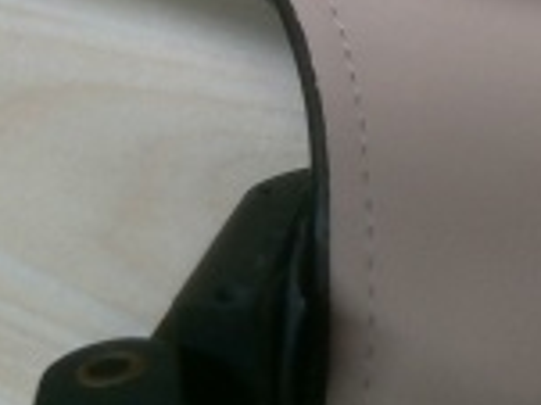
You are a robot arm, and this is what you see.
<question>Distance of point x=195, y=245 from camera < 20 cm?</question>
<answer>yes</answer>
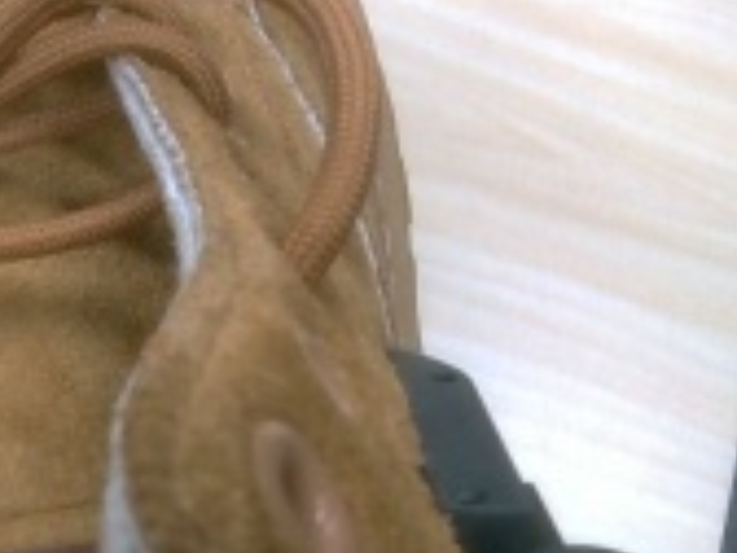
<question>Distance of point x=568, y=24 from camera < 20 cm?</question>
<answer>no</answer>
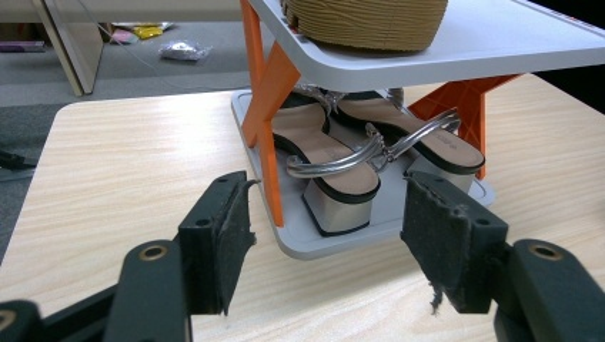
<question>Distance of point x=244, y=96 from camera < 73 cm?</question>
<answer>yes</answer>
